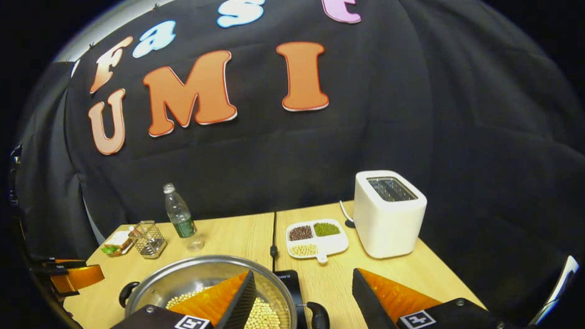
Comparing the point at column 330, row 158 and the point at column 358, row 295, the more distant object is the point at column 330, row 158.
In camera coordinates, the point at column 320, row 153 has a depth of 69.5 cm.
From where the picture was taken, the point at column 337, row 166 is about 71.0 cm away.
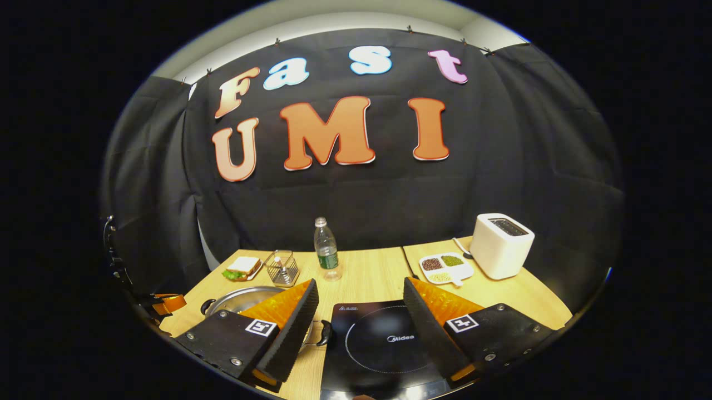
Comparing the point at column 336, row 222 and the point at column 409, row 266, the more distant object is the point at column 336, row 222.
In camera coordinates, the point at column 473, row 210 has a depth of 69.7 cm.
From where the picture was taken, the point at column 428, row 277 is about 44.2 cm away.
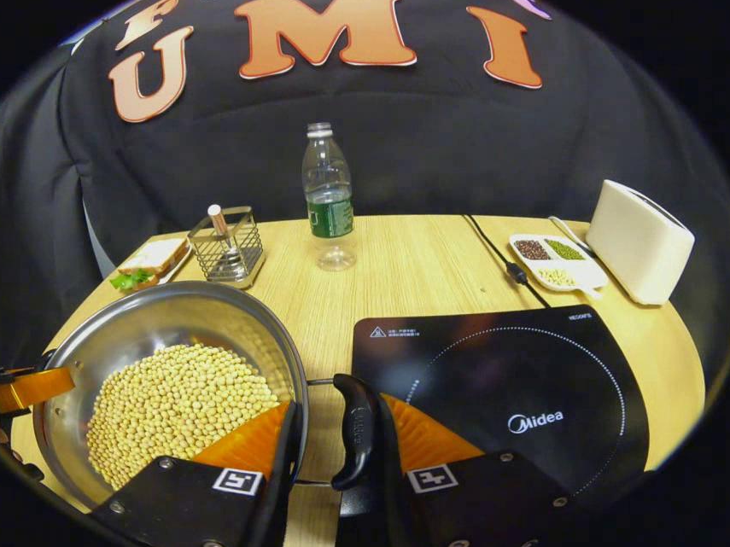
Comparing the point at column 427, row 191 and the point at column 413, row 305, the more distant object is the point at column 427, row 191.
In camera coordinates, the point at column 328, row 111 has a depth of 46.1 cm.
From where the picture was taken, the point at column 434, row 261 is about 40.5 cm away.
